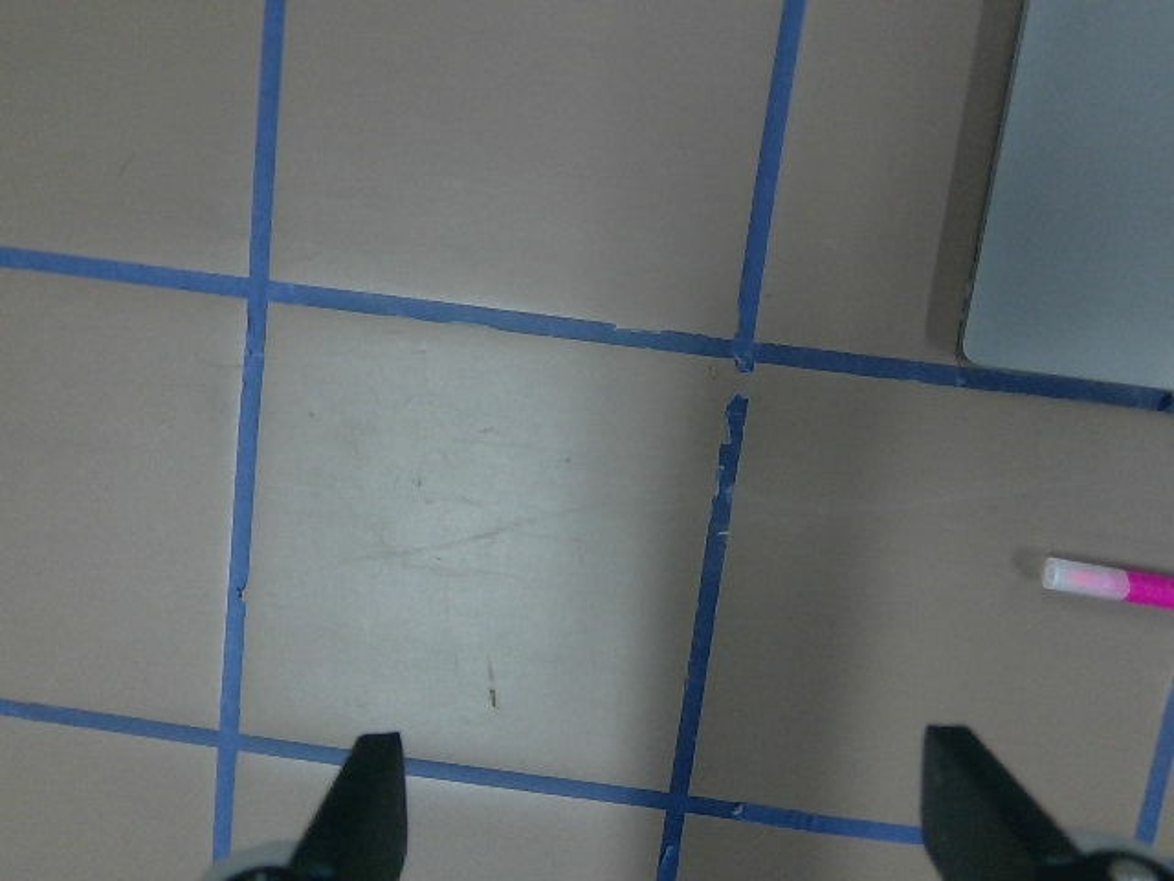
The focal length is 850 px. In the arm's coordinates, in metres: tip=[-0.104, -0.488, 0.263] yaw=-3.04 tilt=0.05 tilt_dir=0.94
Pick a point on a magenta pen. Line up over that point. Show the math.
Magenta pen: pixel (1070, 577)
Where the gripper would land: (634, 484)
Error right in the image ≈ 0.213 m
Error up in the image ≈ -0.046 m
Image right, in the arm's axes = (cos(yaw), sin(yaw)) = (cos(-3.04), sin(-3.04)) = (-0.995, -0.101)
Image up, in the arm's axes = (-sin(yaw), cos(yaw)) = (0.101, -0.995)
Move = error right · image right + error up · image up = 0.213 · (-0.995, -0.101) + (-0.046) · (0.101, -0.995) = (-0.217, 0.024) m
Target = tip + move = (-0.104, -0.488) + (-0.217, 0.024) = (-0.321, -0.464) m
Length of the move = √((-0.217)² + 0.024²) = 0.218 m
Lined up to begin with (within 0.02 m)? 0.218 ≥ 0.02, so no
